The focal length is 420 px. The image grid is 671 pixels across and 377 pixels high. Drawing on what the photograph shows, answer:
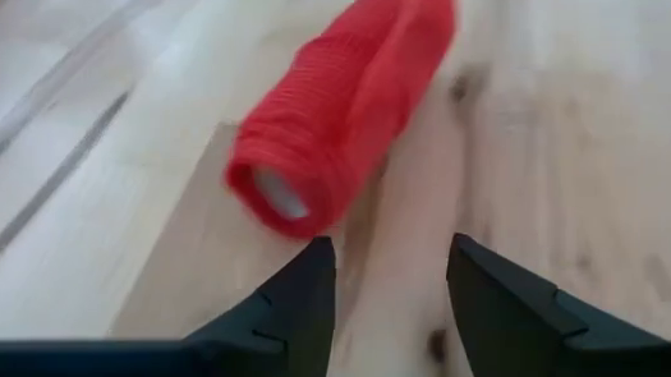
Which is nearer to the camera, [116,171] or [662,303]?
[662,303]

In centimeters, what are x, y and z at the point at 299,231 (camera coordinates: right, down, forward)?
(-1.0, 1.3, 12.2)

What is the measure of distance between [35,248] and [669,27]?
11.07 inches

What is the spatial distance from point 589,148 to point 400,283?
91mm

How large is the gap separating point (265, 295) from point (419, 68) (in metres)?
0.094

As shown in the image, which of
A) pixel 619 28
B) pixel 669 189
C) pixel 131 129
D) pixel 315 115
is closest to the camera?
pixel 315 115

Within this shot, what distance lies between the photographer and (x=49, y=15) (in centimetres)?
21.4

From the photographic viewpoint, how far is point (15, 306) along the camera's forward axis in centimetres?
12.7

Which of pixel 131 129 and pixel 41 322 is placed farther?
pixel 131 129

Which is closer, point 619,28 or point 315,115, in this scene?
point 315,115

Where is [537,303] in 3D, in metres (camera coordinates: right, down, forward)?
(0.034, 0.019, 0.068)

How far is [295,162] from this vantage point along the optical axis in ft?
0.327

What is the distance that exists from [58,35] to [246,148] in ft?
0.538

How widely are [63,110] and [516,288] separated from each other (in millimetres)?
183

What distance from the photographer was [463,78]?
176 millimetres

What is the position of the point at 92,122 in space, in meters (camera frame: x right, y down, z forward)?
(-0.097, -0.027, 0.170)

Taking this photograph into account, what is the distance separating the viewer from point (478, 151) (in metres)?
0.153

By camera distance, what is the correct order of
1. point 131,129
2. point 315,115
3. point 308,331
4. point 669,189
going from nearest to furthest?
point 308,331 < point 315,115 < point 669,189 < point 131,129

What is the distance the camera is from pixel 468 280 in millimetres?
87

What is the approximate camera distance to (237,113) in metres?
0.170

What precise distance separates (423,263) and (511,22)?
13.9cm

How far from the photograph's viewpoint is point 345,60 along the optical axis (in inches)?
4.74

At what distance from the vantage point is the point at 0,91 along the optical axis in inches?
7.20
